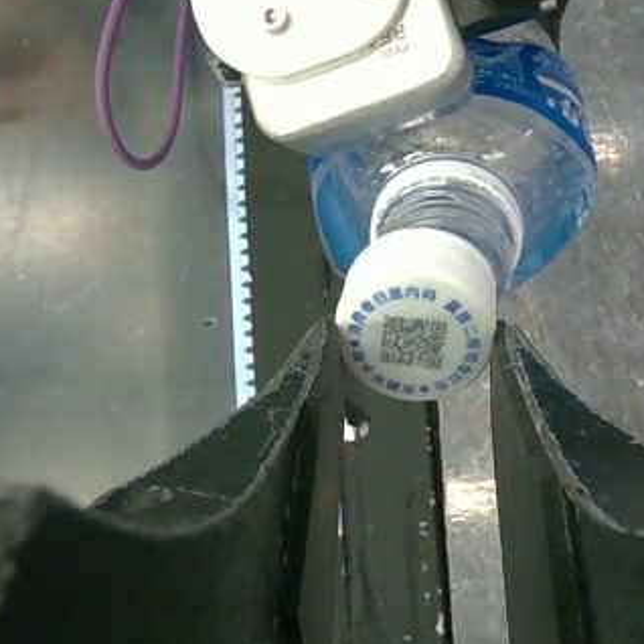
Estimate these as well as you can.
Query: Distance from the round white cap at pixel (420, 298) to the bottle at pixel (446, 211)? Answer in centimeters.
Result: 2.2
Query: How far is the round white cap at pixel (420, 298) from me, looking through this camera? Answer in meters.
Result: 0.135
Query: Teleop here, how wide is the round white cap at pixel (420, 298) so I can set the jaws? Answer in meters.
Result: 0.028
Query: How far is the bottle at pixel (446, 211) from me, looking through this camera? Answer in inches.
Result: 5.9
